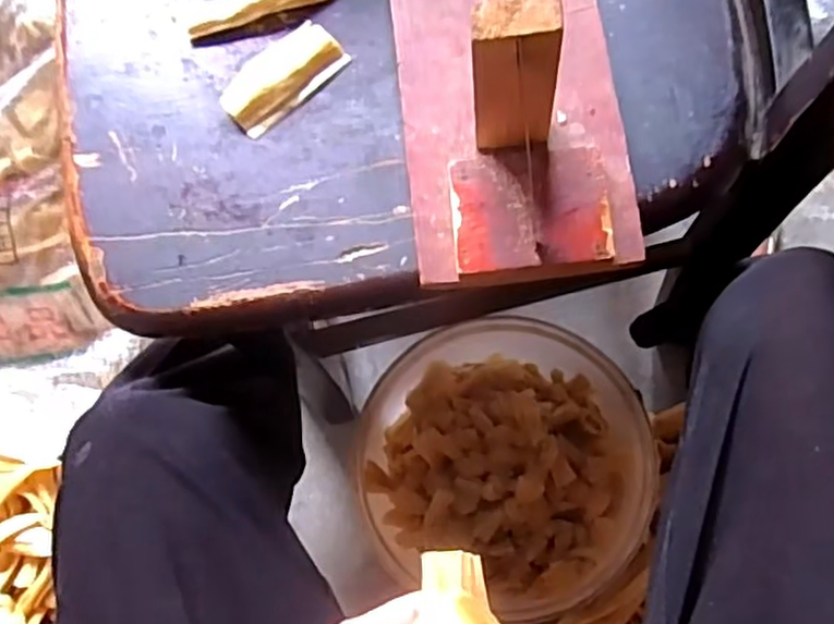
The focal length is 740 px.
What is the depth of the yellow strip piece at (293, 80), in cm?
42.4
